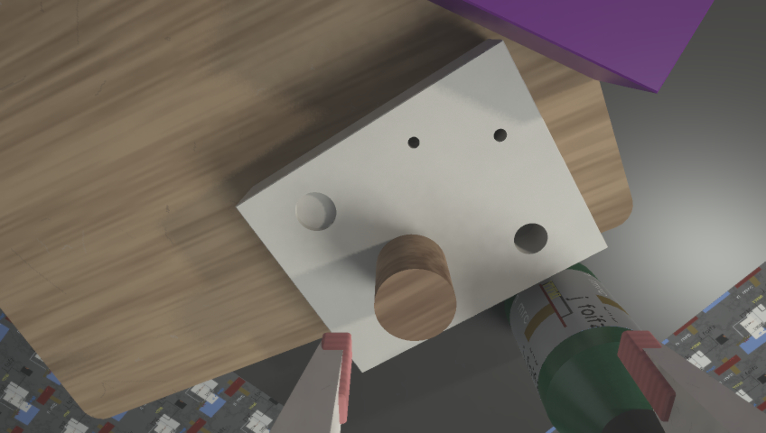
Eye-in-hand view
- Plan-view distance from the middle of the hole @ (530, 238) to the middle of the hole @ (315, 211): 110 millimetres
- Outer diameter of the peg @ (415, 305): 37 millimetres
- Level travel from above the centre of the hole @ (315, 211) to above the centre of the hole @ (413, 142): 60 millimetres
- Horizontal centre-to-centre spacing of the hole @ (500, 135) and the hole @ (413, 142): 41 millimetres
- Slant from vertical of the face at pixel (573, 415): 34 deg
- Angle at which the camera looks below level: 70 deg
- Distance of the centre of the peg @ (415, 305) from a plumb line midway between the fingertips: 35 millimetres
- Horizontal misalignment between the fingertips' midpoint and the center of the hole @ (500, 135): 46 millimetres
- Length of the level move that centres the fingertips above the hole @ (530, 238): 48 millimetres
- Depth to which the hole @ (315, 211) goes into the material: 4 millimetres
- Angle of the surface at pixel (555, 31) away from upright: 90 deg
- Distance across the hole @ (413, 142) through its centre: 6 millimetres
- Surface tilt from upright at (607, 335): 0 deg
